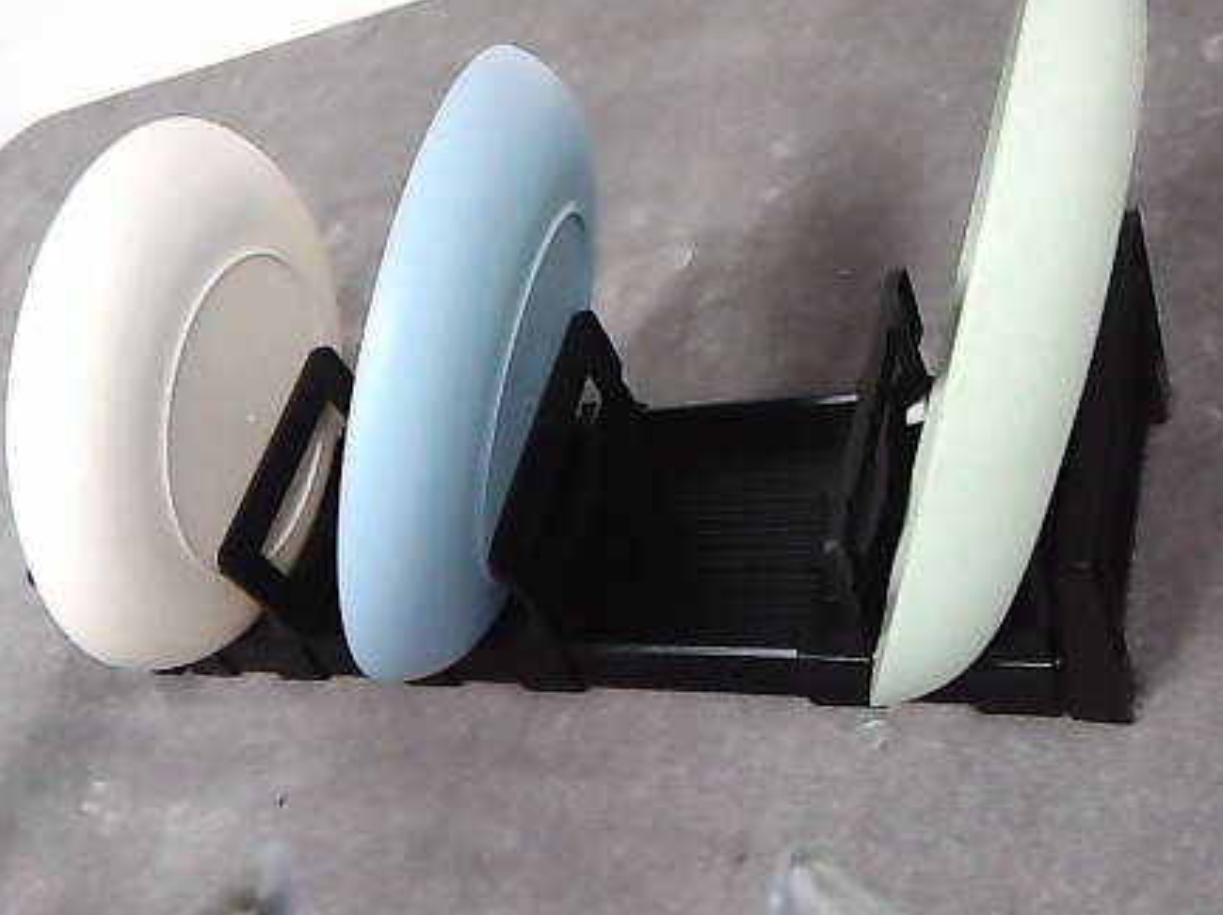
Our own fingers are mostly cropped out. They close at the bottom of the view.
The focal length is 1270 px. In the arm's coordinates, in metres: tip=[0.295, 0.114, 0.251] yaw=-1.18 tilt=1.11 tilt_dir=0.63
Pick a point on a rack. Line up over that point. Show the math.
Rack: at (744, 537)
Where the gripper would land: below the picture
Gap right in the picture ≈ -0.020 m
Gap up in the picture ≈ 0.250 m
Picture right, in the arm's axes = (cos(yaw), sin(yaw)) = (cos(-1.18), sin(-1.18)) = (0.381, -0.925)
Picture up, in the arm's axes = (-sin(yaw), cos(yaw)) = (0.925, 0.381)
Move = gap right · picture right + gap up · picture up = -0.020 · (0.381, -0.925) + 0.250 · (0.925, 0.381) = (0.224, 0.114) m
Goal = tip + move = (0.295, 0.114) + (0.224, 0.114) = (0.519, 0.228) m
Length of the move = √(0.224² + 0.114²) = 0.251 m
Lined up already (within 0.02 m)? 0.251 ≥ 0.02, so no
